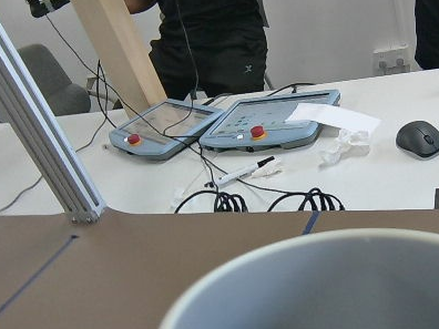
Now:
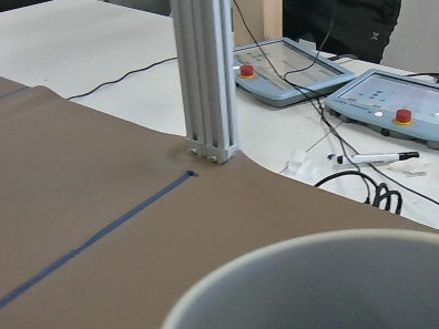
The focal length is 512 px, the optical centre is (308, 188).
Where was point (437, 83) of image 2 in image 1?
[292, 93]
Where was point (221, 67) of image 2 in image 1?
[60, 153]
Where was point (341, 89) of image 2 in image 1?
[212, 126]
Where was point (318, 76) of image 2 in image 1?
[194, 122]
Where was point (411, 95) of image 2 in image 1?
[268, 111]
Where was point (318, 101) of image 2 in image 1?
[198, 142]
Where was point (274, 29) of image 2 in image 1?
[157, 95]
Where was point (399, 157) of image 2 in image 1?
[258, 166]
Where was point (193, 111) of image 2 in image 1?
[58, 191]
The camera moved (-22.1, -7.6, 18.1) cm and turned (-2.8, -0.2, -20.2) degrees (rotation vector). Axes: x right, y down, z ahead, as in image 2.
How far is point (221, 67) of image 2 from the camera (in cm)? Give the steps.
Same point in image 1: (60, 153)
Lens distortion: small
Without the rotation = (60, 153) rotated by (2.8, 0.2, 20.2) degrees = (92, 44)
Shift in x = 92 − 221 = -129 px
Pixels from centre = 92 − 308 = -216 px
Depth = (focal length × move right − pixels from centre × move ahead) ÷ shift = (512 × (-22.1) − (-216) × 18.1) ÷ (-129) = (-11315.2 − (-3909.6)) ÷ (-129) = -7405.6 ÷ (-129) = 57.4 cm
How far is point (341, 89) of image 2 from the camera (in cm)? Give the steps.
Same point in image 1: (212, 126)
Lens distortion: small
Without the rotation = (212, 126) rotated by (2.8, 0.2, 20.2) degrees = (245, 72)
Shift in x = 245 − 341 = -96 px
Pixels from centre = 245 − 308 = -63 px
Depth = (focal length × move right − pixels from centre × move ahead) ÷ shift = (512 × (-22.1) − (-63) × 18.1) ÷ (-96) = (-11315.2 − (-1140.3)) ÷ (-96) = -10174.9 ÷ (-96) = 106.0 cm
